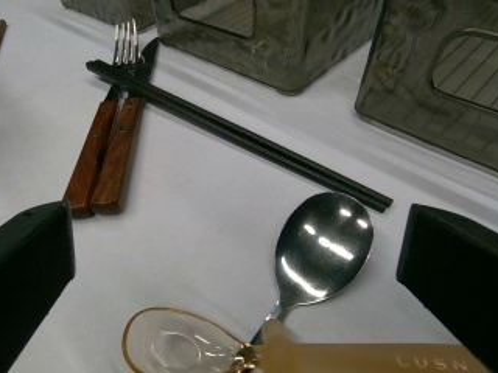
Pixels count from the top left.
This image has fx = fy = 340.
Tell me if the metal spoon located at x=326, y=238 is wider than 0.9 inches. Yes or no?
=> Yes
